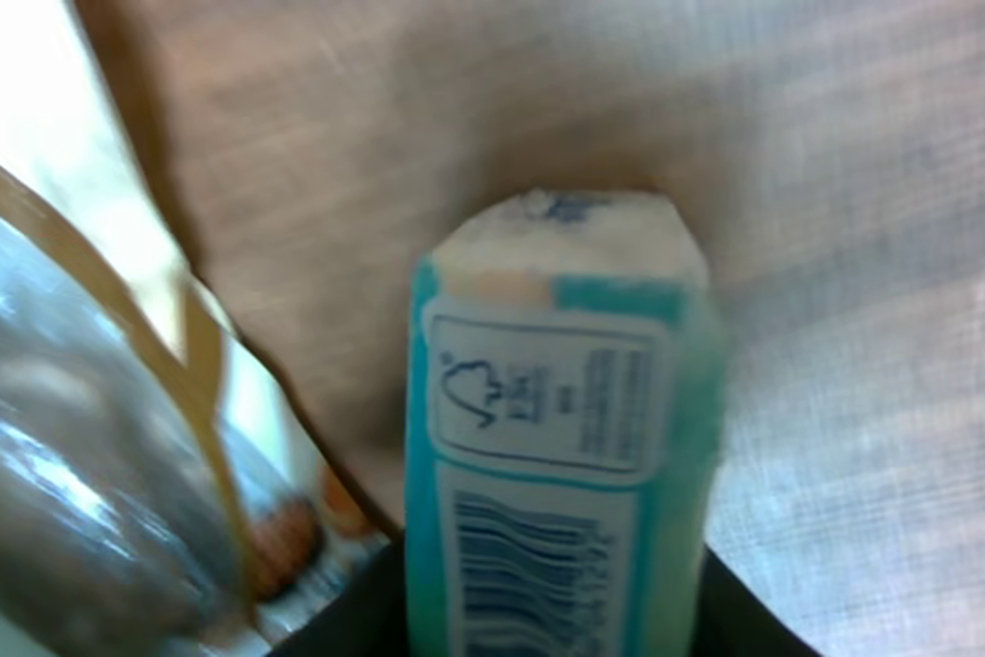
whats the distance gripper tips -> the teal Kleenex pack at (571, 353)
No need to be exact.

5 cm.

